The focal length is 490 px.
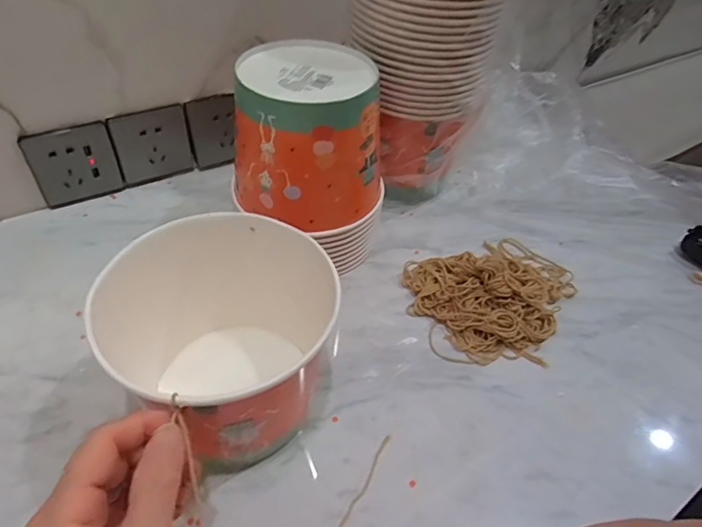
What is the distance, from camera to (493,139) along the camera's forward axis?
684mm

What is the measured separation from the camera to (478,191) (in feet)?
2.082

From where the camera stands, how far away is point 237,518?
367 millimetres

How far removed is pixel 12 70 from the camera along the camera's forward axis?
0.471m

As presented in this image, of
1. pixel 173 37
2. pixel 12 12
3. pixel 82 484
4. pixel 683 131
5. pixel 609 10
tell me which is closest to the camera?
pixel 82 484

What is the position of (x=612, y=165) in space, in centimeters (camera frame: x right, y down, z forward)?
(33.6, -12.6, 61.2)

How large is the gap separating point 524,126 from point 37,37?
590 mm

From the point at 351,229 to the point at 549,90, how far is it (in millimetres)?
400

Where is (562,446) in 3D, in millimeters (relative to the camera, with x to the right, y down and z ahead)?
(182, 156, 422)

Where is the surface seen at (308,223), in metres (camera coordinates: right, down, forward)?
(-0.041, -0.040, 0.474)

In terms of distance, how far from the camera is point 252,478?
15.32 inches

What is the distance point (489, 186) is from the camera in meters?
0.626

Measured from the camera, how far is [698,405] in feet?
1.475

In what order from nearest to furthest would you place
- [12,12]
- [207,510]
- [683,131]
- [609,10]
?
[207,510] → [12,12] → [609,10] → [683,131]

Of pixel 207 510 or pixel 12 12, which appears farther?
pixel 12 12

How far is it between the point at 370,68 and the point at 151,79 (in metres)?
0.257

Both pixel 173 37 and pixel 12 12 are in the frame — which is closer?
pixel 12 12

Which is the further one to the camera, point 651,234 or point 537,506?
point 651,234

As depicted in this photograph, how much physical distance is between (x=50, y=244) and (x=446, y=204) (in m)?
0.459

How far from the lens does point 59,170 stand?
549 mm

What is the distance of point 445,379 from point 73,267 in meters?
0.392

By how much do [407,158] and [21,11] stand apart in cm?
40.3

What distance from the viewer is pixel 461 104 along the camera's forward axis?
51.9cm
